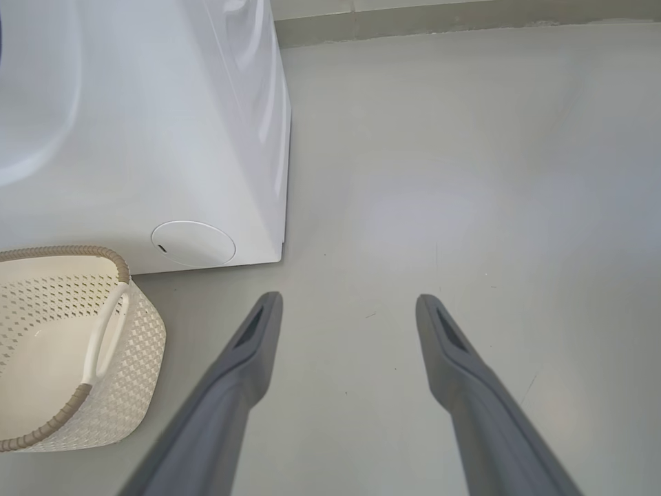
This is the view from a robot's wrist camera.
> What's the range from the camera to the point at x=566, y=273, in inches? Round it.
18 in
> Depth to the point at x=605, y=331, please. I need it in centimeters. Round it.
40 cm
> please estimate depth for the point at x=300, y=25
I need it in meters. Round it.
0.90 m
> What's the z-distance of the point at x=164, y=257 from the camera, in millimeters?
466 mm
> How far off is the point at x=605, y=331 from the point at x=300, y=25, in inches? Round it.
38 in
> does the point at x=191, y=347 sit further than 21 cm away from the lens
yes
